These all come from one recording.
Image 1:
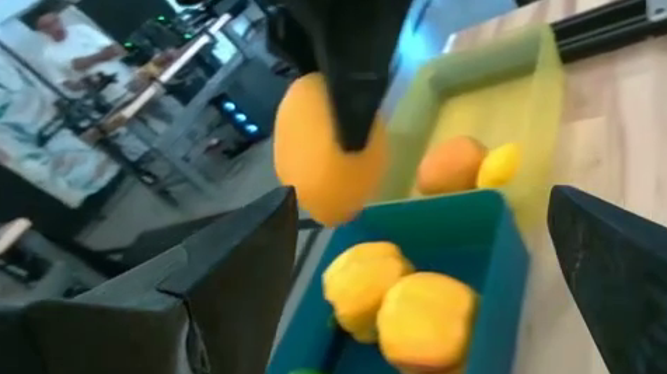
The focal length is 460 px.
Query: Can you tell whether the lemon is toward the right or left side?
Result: right
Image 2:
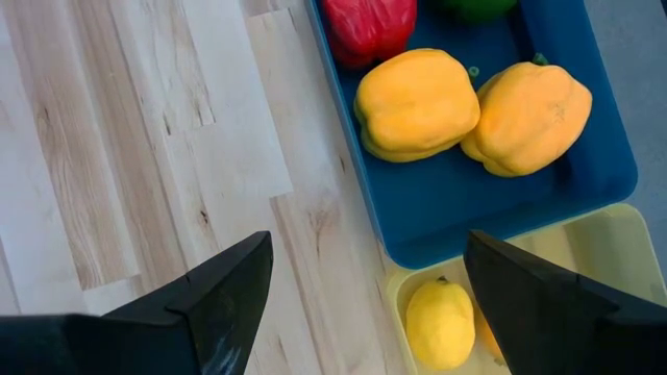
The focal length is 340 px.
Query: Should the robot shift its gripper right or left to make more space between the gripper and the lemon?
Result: left
